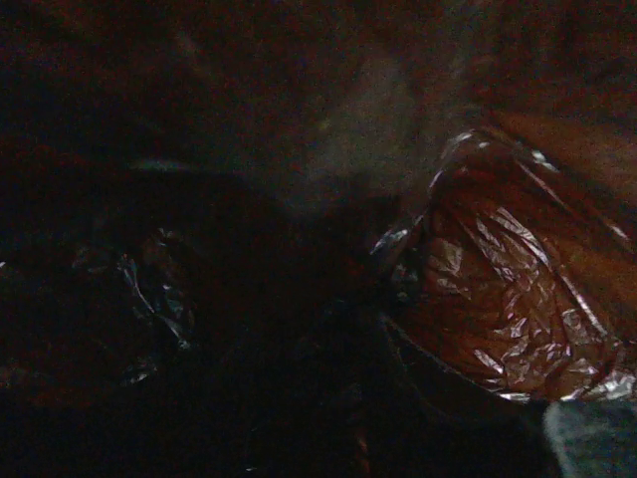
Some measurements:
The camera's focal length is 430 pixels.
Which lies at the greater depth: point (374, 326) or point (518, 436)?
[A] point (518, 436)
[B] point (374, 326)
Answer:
[B]
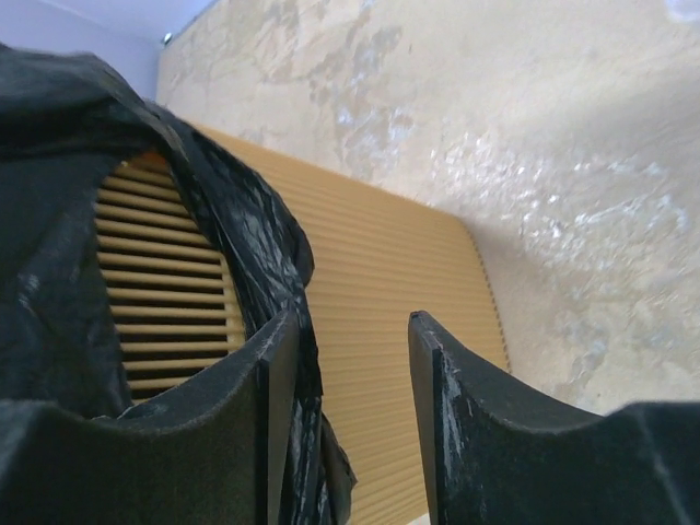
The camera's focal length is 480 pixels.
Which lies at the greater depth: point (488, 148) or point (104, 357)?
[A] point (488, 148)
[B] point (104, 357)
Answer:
[A]
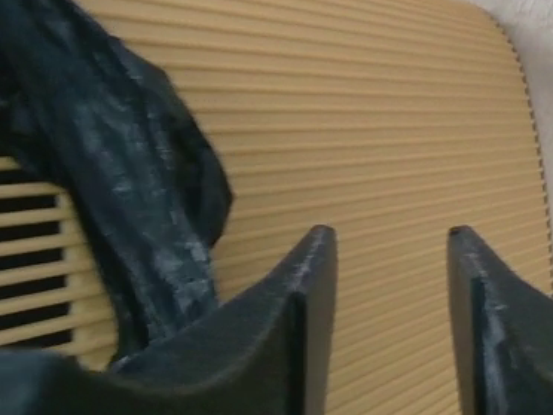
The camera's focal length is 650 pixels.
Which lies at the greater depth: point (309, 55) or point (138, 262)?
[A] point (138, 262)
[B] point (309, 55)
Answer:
[B]
